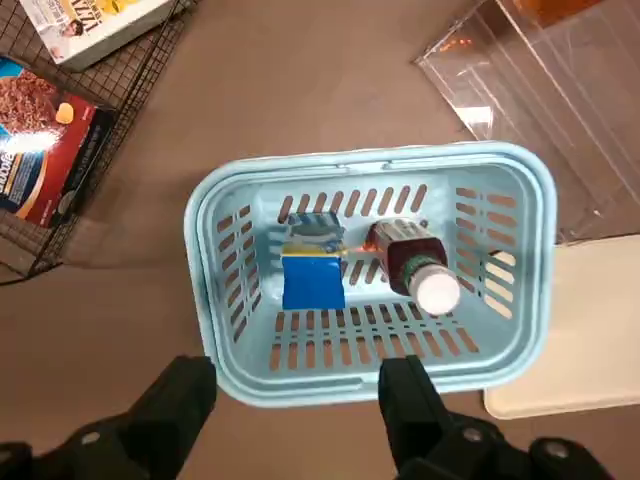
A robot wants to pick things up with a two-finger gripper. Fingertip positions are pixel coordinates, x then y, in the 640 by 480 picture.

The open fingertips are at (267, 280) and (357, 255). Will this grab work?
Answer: Yes

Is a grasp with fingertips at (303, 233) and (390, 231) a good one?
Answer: No

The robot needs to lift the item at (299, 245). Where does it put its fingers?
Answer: [[274, 268], [352, 267]]

